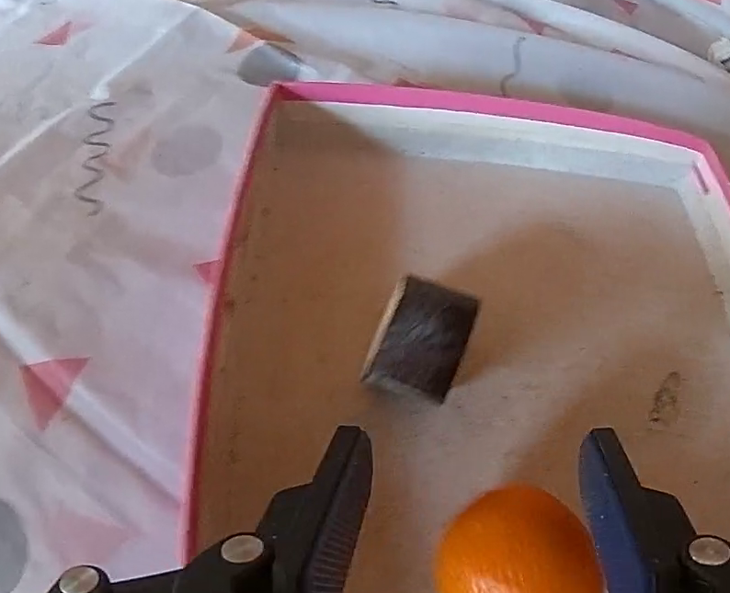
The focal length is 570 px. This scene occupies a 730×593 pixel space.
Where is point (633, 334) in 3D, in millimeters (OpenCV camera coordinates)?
(95, 14, 185)

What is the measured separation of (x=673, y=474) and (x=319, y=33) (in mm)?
262

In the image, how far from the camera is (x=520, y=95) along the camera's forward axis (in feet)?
0.860

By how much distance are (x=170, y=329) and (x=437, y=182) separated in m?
0.114

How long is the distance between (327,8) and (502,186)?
0.502 ft

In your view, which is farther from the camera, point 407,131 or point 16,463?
point 407,131

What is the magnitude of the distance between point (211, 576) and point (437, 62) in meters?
0.256

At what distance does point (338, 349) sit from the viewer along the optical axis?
17.5 cm

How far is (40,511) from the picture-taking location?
0.141 metres

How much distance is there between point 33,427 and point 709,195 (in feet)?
0.889

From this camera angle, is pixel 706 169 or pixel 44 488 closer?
pixel 44 488

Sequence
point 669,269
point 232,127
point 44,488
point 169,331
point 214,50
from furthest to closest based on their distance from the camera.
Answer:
point 214,50 → point 232,127 → point 669,269 → point 169,331 → point 44,488

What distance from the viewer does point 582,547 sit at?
4.11 inches

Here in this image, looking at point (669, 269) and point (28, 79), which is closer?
point (669, 269)

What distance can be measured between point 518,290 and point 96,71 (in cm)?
23.6

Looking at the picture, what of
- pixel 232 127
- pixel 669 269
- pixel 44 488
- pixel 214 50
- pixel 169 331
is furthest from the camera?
pixel 214 50

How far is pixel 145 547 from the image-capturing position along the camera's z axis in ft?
0.458

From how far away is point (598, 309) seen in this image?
0.190 meters

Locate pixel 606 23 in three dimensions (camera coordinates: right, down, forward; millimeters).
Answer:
(135, -162, 282)

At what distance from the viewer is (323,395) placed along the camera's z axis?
0.167 m

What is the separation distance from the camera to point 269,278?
0.608 ft

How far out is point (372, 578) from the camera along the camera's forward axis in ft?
0.453

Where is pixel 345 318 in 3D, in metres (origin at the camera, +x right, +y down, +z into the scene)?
(-0.006, 0.007, 0.181)
